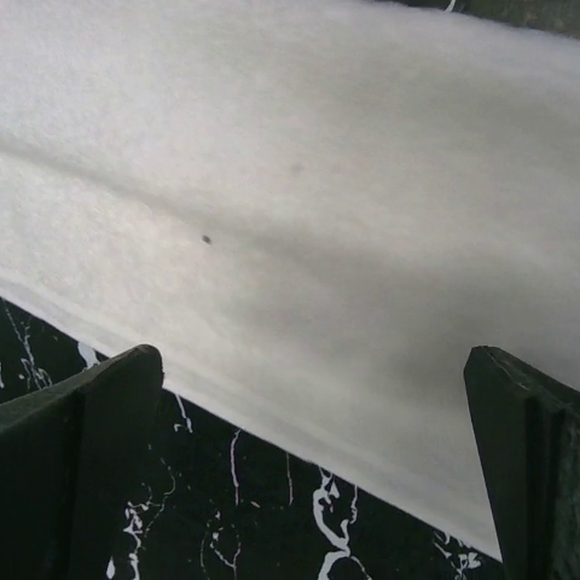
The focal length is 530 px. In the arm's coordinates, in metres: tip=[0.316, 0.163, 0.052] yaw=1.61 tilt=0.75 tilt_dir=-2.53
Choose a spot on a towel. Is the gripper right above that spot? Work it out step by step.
Towel: pixel (317, 192)
Spot straight below the gripper: (364, 319)
Error right in the picture: about -0.016 m
Error up in the picture: about 0.043 m
Picture right, in the arm's axes = (cos(yaw), sin(yaw)) = (cos(1.61), sin(1.61)) = (-0.039, 0.999)
Picture up, in the arm's axes = (-sin(yaw), cos(yaw)) = (-0.999, -0.039)
Move = error right * picture right + error up * picture up = -0.016 * (-0.039, 0.999) + 0.043 * (-0.999, -0.039) = (-0.042, -0.018) m
Goal = tip + move = (0.316, 0.163) + (-0.042, -0.018) = (0.274, 0.145) m
Distance to move = sqrt((-0.042)^2 + (-0.018)^2) = 0.046 m
Lined up (within 0.02 m)? 0.046 >= 0.02, so no
